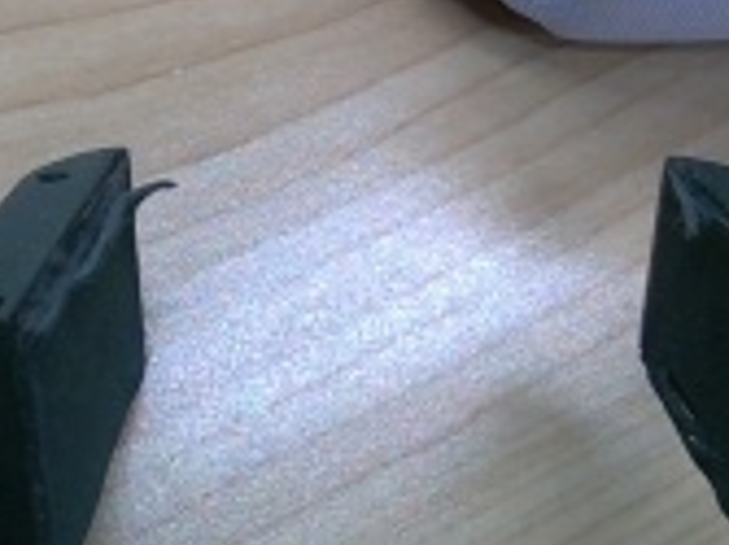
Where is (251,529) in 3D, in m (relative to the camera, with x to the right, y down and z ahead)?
(-0.012, 0.027, 0.100)

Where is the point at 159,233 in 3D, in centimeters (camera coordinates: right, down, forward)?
(-2.5, -0.5, 11.3)

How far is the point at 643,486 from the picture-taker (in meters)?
0.112

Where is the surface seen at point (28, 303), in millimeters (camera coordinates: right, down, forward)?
(-25, 2, 70)

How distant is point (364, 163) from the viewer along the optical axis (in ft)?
0.408

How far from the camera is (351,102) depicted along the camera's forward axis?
12.8 centimetres

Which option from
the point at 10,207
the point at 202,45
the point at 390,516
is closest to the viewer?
the point at 10,207

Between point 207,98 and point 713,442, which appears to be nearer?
point 713,442

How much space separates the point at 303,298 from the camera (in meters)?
0.113

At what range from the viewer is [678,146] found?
5.43 inches

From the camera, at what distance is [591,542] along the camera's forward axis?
0.107 m

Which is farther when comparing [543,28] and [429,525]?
[543,28]

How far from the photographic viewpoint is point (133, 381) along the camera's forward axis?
0.328 feet

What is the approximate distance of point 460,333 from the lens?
0.116m

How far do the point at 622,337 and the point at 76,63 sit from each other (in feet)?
0.257

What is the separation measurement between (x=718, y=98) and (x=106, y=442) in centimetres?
10.6

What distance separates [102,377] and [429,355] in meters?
0.043

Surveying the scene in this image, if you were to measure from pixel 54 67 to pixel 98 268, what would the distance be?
2.01 inches

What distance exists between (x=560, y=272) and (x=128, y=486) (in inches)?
2.36

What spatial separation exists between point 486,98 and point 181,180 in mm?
45

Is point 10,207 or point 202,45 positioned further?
point 202,45

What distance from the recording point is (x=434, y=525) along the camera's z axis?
0.104 m

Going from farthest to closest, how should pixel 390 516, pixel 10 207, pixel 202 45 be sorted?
pixel 202 45 → pixel 390 516 → pixel 10 207
